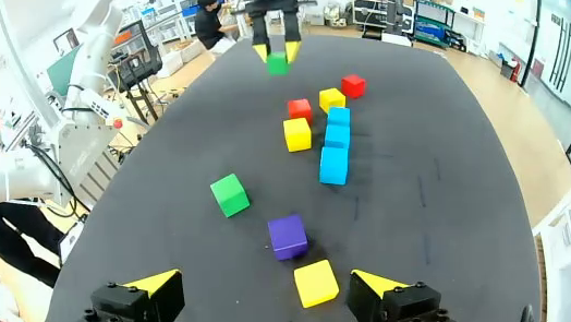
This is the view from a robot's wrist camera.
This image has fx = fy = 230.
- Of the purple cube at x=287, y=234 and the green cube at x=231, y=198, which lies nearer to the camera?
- The purple cube
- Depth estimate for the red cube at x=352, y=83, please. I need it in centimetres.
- 34 cm
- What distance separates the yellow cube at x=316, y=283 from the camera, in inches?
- 7 in
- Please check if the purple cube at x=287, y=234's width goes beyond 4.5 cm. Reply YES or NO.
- NO
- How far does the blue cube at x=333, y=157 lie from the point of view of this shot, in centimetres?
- 25 cm
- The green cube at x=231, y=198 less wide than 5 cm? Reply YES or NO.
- YES
